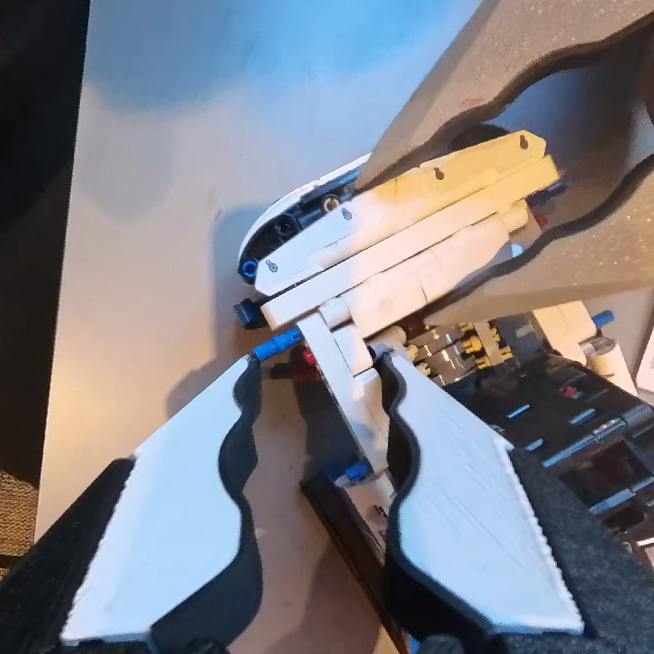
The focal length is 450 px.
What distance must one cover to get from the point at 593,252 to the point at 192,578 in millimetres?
121

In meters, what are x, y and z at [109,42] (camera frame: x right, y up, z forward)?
(-0.082, 0.102, 0.192)

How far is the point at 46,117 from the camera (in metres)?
0.255

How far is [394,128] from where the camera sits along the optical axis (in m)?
0.141

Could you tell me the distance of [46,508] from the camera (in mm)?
172

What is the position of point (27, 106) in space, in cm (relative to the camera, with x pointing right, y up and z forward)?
(-14.6, 10.2, 24.2)

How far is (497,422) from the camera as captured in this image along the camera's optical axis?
0.430ft

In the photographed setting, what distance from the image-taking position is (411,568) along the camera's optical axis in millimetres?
65

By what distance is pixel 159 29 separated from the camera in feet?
0.637

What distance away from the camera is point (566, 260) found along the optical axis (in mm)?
124

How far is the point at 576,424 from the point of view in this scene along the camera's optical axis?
0.115m

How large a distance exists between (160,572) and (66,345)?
0.142m

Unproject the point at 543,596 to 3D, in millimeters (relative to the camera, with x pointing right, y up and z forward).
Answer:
(32, -40, 60)

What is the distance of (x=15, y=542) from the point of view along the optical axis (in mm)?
776
